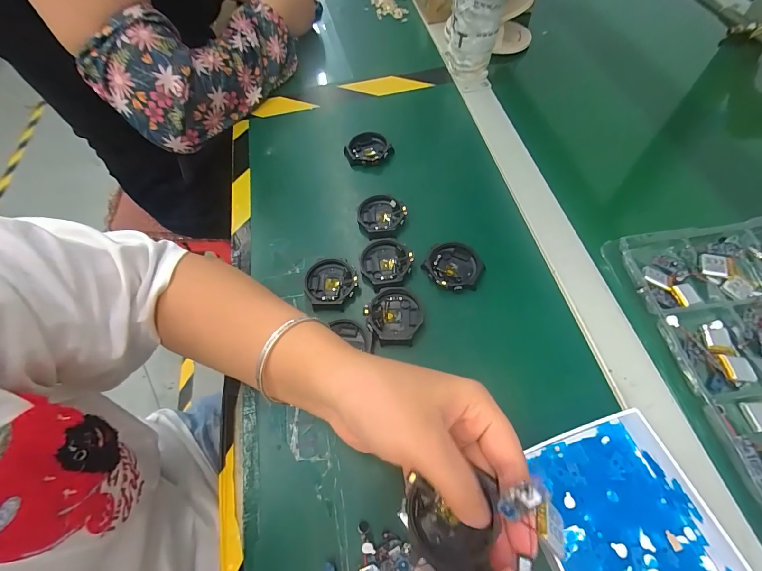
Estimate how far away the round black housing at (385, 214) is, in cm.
36.6
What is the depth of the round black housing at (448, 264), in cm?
33.2
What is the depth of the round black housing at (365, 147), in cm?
41.9
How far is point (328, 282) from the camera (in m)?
0.323
